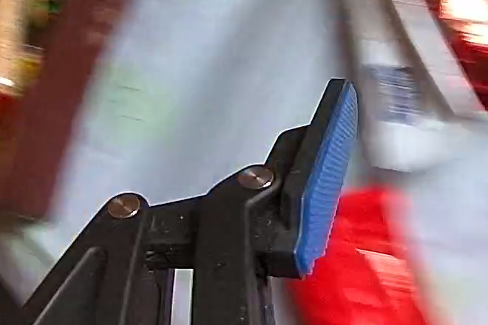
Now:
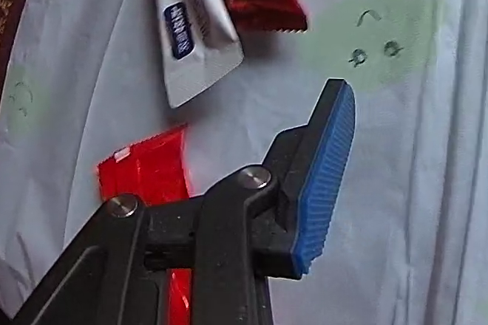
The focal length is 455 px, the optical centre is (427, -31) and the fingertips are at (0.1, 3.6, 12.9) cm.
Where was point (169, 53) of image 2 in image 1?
[377, 113]
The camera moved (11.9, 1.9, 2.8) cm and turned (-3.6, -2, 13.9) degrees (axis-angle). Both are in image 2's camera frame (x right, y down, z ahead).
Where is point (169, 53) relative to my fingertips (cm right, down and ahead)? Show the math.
Match in image 1: (377, 113)
Lens distortion: too large to triangulate
Depth ≈ 18.1 cm
Right of the camera ≈ -11.8 cm
Down from the camera ≈ 3.9 cm
Offset = (right, down, depth) - fingertips = (-11.8, 3.9, 18.1) - (0.1, 3.6, 12.9) = (-11.9, 0.3, 5.2) cm
Between the fingers? no
